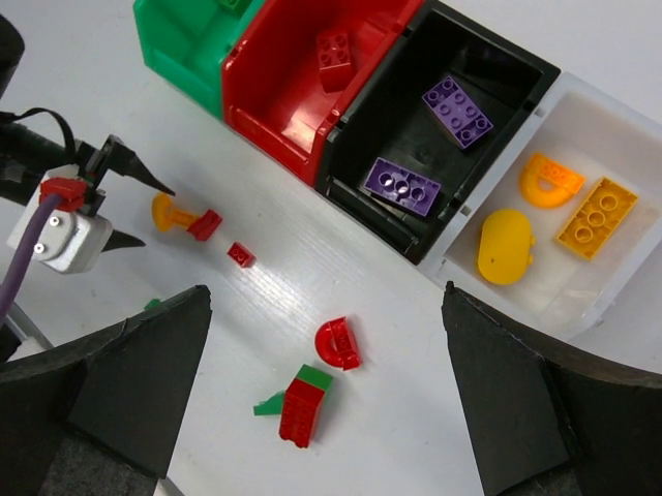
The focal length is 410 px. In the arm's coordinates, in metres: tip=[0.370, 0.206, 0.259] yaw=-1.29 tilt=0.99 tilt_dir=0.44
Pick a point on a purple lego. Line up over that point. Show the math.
Purple lego: at (405, 188)
Spot straight below the gripper: (396, 290)
Offset right in the image ≈ 0.012 m
Offset up in the image ≈ 0.091 m
Image right, in the arm's axes = (cos(yaw), sin(yaw)) = (cos(-1.29), sin(-1.29)) = (0.277, -0.961)
Image up, in the arm's axes = (-sin(yaw), cos(yaw)) = (0.961, 0.277)
Move = offset right · image right + offset up · image up = 0.012 · (0.277, -0.961) + 0.091 · (0.961, 0.277) = (0.091, 0.014) m
Goal = tip + move = (0.370, 0.206) + (0.091, 0.014) = (0.461, 0.220) m
Length of the move = √(0.091² + 0.014²) = 0.092 m
Already lined up (within 0.02 m)? 0.092 ≥ 0.02, so no
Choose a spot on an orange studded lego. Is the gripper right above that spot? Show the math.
Orange studded lego: at (610, 202)
Spot straight below the gripper: (396, 290)
Offset right in the image ≈ 0.181 m
Offset up in the image ≈ 0.074 m
Image right, in the arm's axes = (cos(yaw), sin(yaw)) = (cos(-1.29), sin(-1.29)) = (0.277, -0.961)
Image up, in the arm's axes = (-sin(yaw), cos(yaw)) = (0.961, 0.277)
Move = offset right · image right + offset up · image up = 0.181 · (0.277, -0.961) + 0.074 · (0.961, 0.277) = (0.121, -0.153) m
Goal = tip + move = (0.370, 0.206) + (0.121, -0.153) = (0.491, 0.053) m
Length of the move = √(0.121² + (-0.153)²) = 0.195 m
Lined up (within 0.02 m)? 0.195 ≥ 0.02, so no
